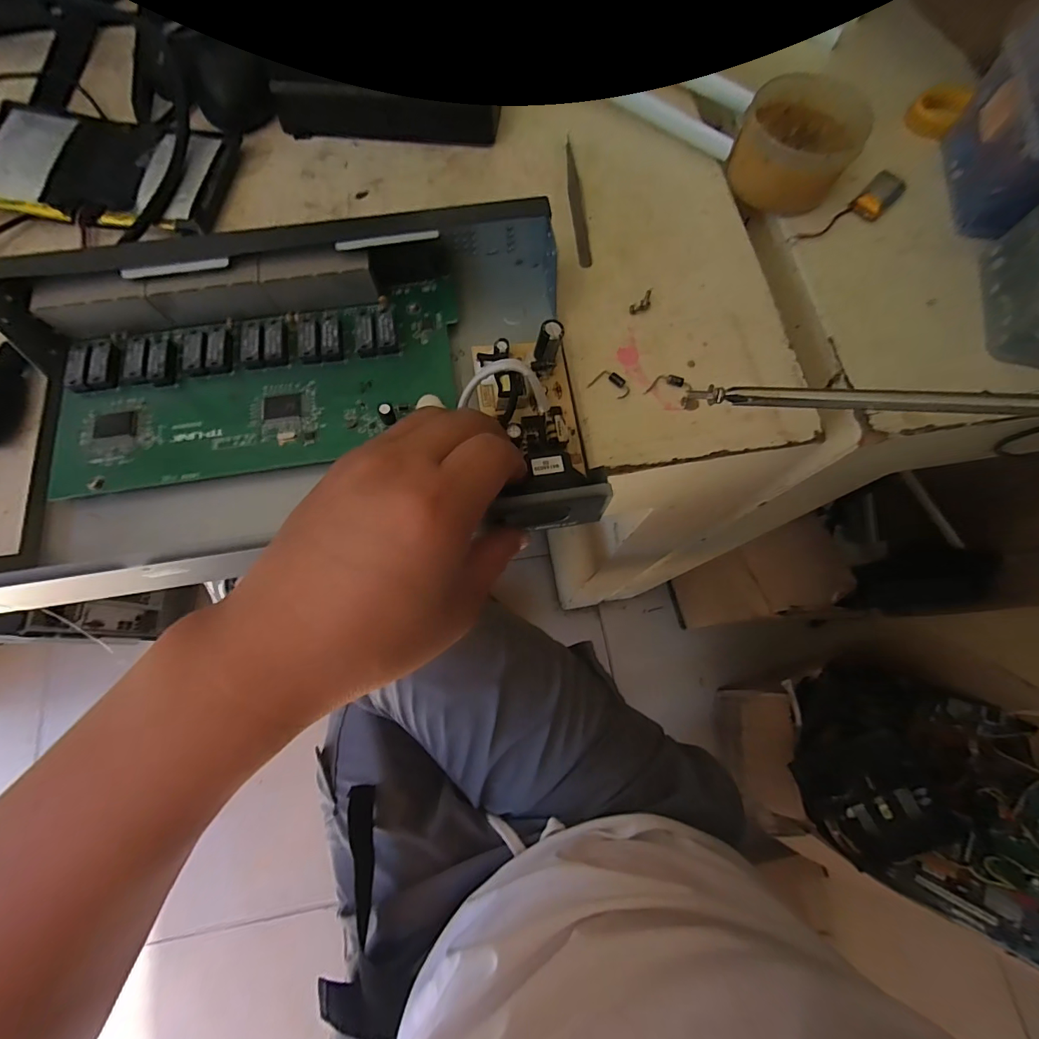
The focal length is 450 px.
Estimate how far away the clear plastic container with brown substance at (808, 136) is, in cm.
28.6
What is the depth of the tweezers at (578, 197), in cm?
29.9
